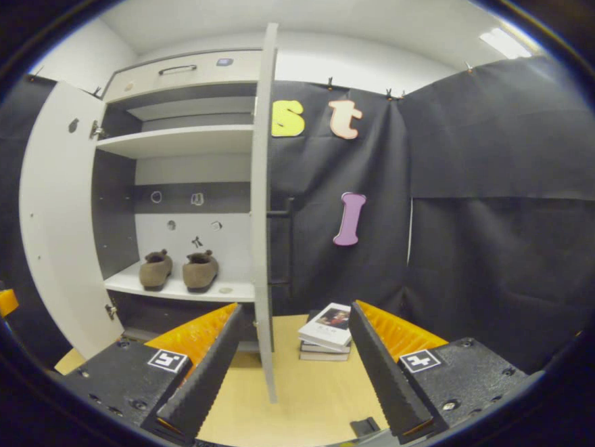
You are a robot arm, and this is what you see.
Guess how far the shoes at pixel (156, 268) is from the lens.
(A) 0.480 metres
(B) 0.758 metres
(A) 0.480 metres
The surface at (199, 324) and the surface at (351, 218): how much farther off is the second one?
(A) 0.660 metres
(B) 1.398 metres
(C) 0.961 metres
(C) 0.961 metres
Please determine whether the surface at (112, 189) is closer to the camera than the surface at (448, 146).
(A) Yes
(B) No
(A) Yes
What's the camera depth reading for the surface at (331, 101)?
(A) 1.030 metres
(B) 0.283 metres
(C) 1.965 metres
(D) 0.540 metres
(A) 1.030 metres
Depth to the surface at (360, 246), please.
(A) 4.043 metres
(B) 7.821 metres
(C) 1.080 metres
(D) 2.090 metres
(C) 1.080 metres
